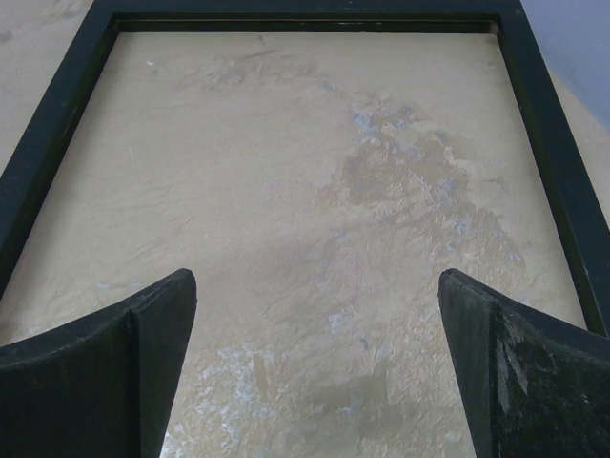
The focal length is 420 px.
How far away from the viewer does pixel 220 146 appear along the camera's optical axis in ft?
0.898

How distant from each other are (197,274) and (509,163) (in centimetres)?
20.1

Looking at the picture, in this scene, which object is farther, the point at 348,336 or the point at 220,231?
the point at 220,231

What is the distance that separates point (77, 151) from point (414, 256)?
0.225 m

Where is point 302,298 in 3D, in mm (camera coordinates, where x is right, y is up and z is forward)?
(-1, -36, 216)

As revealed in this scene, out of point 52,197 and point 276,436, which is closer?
point 276,436

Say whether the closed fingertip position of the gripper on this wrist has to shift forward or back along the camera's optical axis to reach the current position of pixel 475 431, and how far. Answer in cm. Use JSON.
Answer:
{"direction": "back", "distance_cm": 3.5}

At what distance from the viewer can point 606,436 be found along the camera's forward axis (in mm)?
61

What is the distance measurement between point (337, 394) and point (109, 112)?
0.242 meters

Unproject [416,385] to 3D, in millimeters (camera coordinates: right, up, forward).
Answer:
(52, -73, 190)

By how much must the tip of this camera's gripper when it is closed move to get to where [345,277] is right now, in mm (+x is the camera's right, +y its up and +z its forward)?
(17, -8, 72)

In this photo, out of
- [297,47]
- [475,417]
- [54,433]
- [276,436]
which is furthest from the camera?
[297,47]

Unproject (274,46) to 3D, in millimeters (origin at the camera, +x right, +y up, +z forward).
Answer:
(-23, 142, 326)

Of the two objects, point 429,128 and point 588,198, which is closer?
point 588,198

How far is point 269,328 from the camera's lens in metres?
0.208

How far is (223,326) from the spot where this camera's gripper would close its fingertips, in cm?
8.2

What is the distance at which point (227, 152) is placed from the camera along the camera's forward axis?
0.888 feet

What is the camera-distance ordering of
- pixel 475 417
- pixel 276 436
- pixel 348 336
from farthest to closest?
pixel 348 336
pixel 276 436
pixel 475 417

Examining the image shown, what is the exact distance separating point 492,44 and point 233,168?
22.5cm

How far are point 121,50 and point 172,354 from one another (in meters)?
0.289

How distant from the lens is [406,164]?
0.260 metres

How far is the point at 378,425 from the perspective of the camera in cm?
18.2

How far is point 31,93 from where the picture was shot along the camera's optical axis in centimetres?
30.8

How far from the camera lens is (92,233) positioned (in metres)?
0.242

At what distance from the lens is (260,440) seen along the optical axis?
18.2cm

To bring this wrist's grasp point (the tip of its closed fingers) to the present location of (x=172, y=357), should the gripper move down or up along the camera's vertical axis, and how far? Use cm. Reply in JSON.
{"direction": "down", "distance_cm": 2.1}

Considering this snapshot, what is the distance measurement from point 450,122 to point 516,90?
0.058 metres
